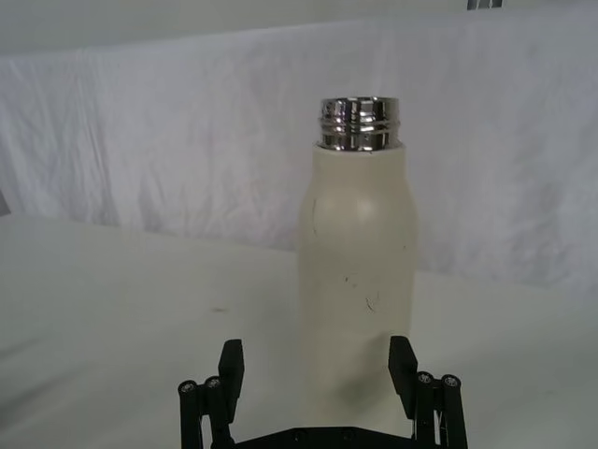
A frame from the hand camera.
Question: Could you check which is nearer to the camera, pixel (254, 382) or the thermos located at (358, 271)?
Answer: The thermos located at (358, 271).

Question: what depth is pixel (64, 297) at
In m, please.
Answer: 0.458 metres.

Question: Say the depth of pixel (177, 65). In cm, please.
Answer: 58.0 centimetres.

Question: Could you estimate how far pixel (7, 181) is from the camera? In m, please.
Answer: 0.821 metres.

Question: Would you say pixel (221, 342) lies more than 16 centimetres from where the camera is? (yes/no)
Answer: Yes.

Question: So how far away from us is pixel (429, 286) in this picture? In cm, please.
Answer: 45.3 centimetres.

